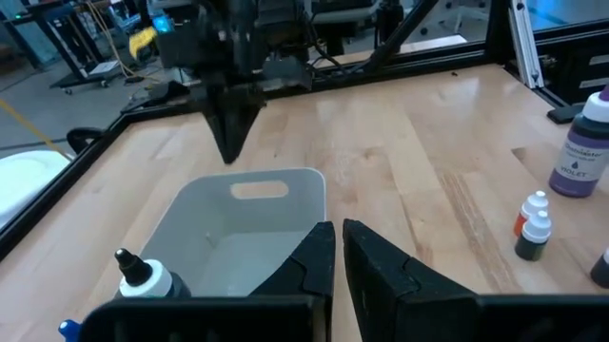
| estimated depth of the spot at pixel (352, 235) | 9.1cm |
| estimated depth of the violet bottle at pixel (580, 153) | 26.7cm |
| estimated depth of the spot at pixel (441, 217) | 30.7cm |
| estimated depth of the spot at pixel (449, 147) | 38.7cm |
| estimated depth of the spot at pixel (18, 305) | 32.4cm |
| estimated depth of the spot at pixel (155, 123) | 61.8cm |
